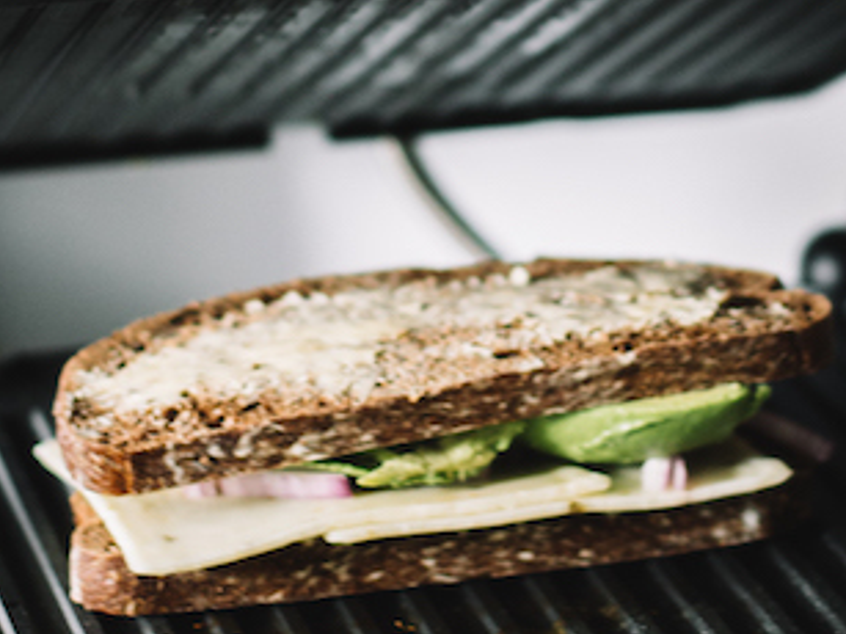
### Tell me the distance from the viewpoint to the sandwich located at (425, 431).
(A) 1832 millimeters
(B) 701 millimeters
(C) 2963 millimeters
(D) 1133 millimeters
B

### How far away from the viewer does the cheese slice located at (395, 511) sit?
(A) 699 millimeters
(B) 3005 millimeters
(C) 1450 millimeters
A

### What's the depth to point (130, 577)?
(A) 689 millimeters
(B) 1043 millimeters
(C) 455 millimeters
A

### How far into the scene is point (425, 475), counting from the camera?
(A) 1442 millimeters
(B) 706 millimeters
B

### Report the depth value at the whole grain bread located at (414, 365).
(A) 719 millimeters
(B) 365 millimeters
A

### Taking 330 millimeters as the threshold, is point (208, 632) beyond it from the camera?
(A) No
(B) Yes
B

### Give the depth of point (478, 511) relative to the camera.
(A) 703 millimeters
(B) 494 millimeters
(C) 1001 millimeters
A

